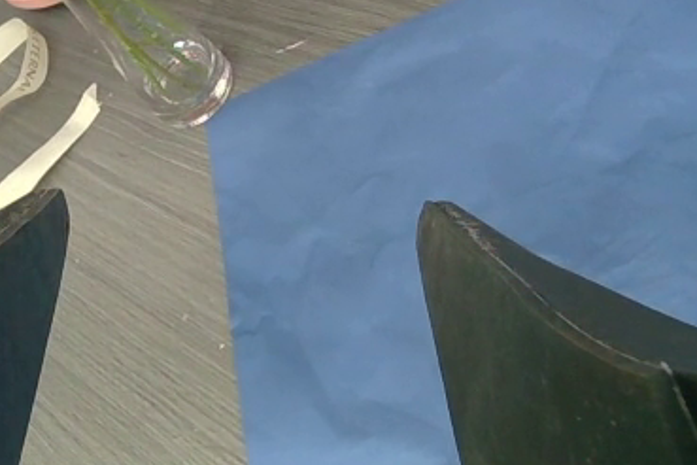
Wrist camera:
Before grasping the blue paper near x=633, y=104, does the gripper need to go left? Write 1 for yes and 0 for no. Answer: 0
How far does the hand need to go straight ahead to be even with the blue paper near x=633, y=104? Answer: 7.3 inches
